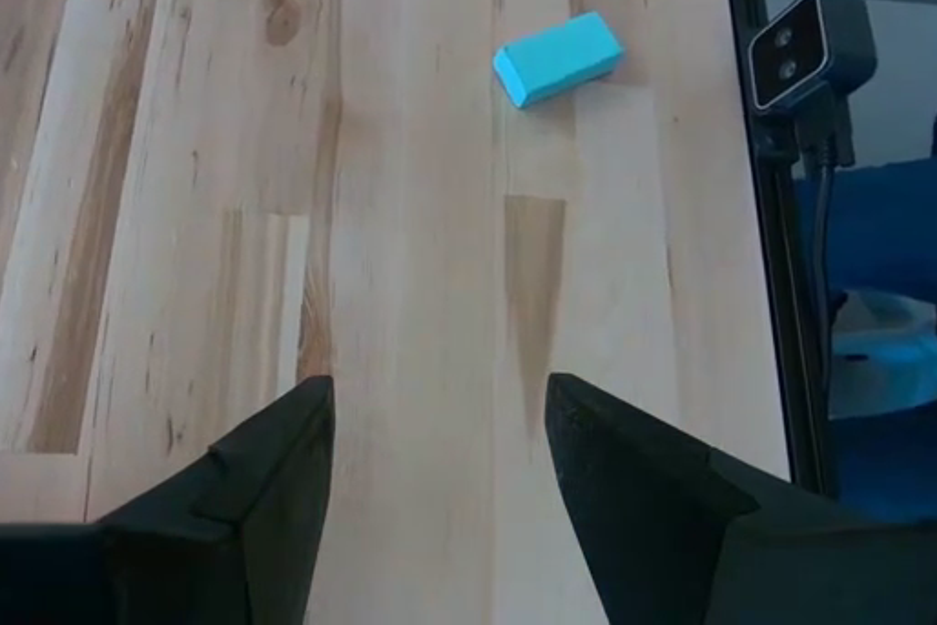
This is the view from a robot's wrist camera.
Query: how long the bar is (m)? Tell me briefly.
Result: The overall length of the bar works out to 0.066 m.
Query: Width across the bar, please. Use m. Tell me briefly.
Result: The true width of the bar is 0.034 m.
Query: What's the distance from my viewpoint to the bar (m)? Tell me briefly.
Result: From where the picture was taken, the bar is about 0.300 m away.
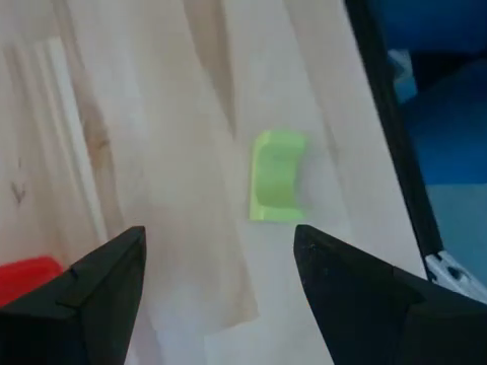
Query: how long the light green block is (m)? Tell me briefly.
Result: The overall length of the light green block works out to 0.062 m.
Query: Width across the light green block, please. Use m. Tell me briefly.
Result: The true width of the light green block is 0.035 m.
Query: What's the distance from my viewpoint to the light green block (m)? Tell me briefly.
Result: From where the picture was taken, the light green block is about 0.243 m away.
